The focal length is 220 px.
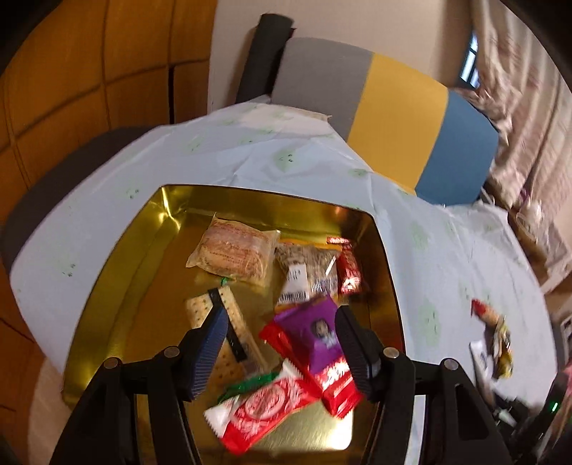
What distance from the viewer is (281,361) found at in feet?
0.607

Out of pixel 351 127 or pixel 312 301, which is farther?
pixel 351 127

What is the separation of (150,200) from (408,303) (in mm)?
349

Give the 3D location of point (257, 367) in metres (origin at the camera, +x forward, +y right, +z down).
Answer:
(0.163, -0.019, 0.098)

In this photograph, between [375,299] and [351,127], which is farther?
[351,127]

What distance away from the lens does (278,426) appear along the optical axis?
0.145m

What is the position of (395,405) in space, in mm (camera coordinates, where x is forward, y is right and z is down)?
(47, 34, 46)

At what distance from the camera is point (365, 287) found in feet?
0.766

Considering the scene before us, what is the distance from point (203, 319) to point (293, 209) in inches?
6.57

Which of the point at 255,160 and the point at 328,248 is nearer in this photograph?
the point at 328,248

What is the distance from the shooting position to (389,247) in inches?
11.89

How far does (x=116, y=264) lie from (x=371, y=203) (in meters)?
0.389

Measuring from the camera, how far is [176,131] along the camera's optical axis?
46.5 centimetres

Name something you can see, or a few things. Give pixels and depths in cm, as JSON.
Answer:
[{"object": "red wafer bar", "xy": [265, 404], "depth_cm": 14.3}, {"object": "brown cake packet", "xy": [234, 252], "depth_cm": 22.4}, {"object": "gold tin", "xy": [118, 286], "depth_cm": 18.5}, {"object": "seed packet", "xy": [307, 265], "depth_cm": 21.3}, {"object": "purple packet", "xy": [318, 329], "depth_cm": 16.3}]

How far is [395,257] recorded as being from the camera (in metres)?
0.291

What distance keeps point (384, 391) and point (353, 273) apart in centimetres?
18.6

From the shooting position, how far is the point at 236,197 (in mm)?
266

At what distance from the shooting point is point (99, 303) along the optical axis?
5.95 inches
